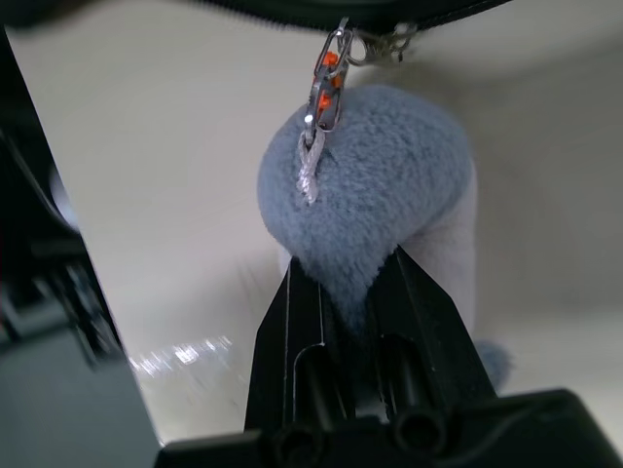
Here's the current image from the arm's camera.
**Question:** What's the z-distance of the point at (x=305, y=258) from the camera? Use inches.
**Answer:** The depth is 2.8in.

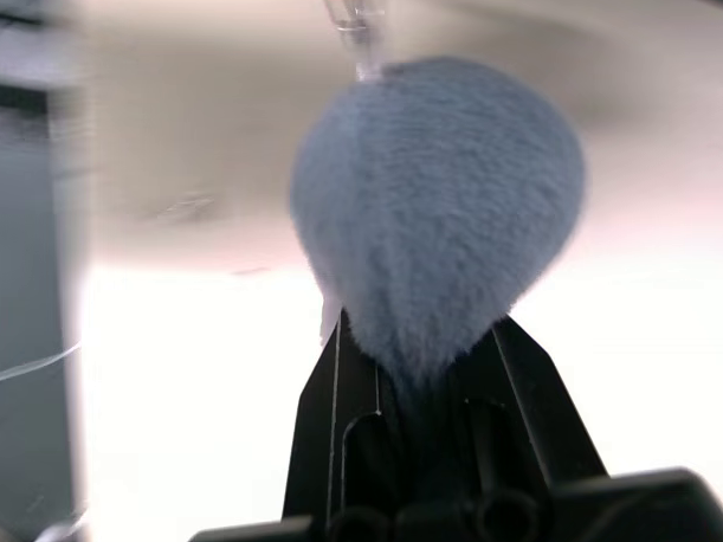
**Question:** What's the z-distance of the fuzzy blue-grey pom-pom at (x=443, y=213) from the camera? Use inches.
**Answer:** The depth is 2.5in.

